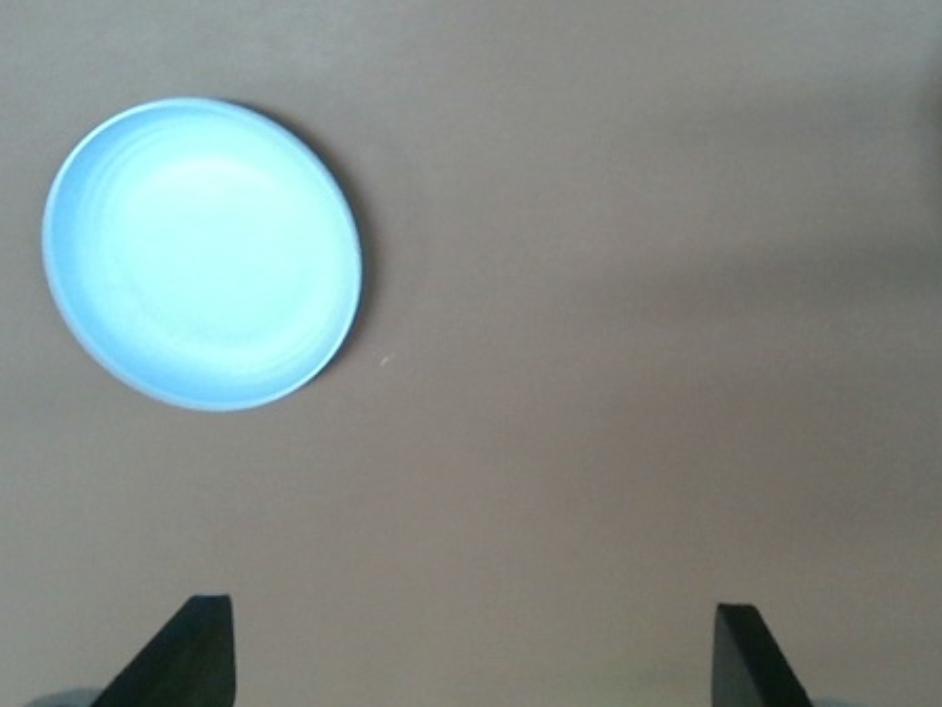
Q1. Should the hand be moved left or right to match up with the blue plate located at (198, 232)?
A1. Left.

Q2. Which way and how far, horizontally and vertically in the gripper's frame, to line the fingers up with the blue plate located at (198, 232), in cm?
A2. Left 20.3 centimetres / up 10.1 centimetres.

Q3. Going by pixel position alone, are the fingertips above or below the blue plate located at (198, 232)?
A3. Below.

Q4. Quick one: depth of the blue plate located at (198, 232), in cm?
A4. 52.7 centimetres.

